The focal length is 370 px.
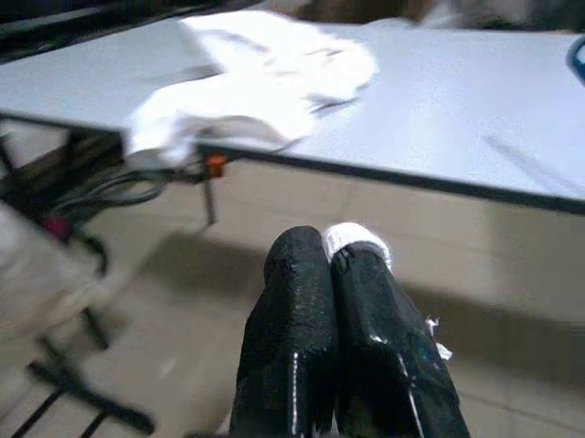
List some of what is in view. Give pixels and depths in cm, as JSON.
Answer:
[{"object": "white garment", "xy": [356, 241], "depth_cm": 8.4}]

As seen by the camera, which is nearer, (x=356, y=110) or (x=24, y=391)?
(x=356, y=110)

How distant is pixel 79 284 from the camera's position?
0.589 m

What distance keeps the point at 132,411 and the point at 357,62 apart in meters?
0.782

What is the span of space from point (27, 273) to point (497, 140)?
1.971ft

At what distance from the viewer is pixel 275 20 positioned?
0.557 m

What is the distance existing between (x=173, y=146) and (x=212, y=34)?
0.776 ft

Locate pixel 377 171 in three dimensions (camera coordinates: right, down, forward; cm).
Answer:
(7.6, -4.5, 34.7)

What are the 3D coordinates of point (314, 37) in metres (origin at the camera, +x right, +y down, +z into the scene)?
(0.029, -0.266, 0.542)

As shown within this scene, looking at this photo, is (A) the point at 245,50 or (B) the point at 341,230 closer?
(B) the point at 341,230

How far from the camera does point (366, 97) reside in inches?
18.59

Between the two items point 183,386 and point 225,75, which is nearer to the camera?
point 225,75

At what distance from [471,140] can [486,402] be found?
67.7cm

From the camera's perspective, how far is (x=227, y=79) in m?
0.443

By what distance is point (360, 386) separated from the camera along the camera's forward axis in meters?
0.060

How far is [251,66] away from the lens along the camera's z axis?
0.486 metres

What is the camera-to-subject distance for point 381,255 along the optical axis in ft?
0.263

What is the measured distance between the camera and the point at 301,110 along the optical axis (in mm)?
400
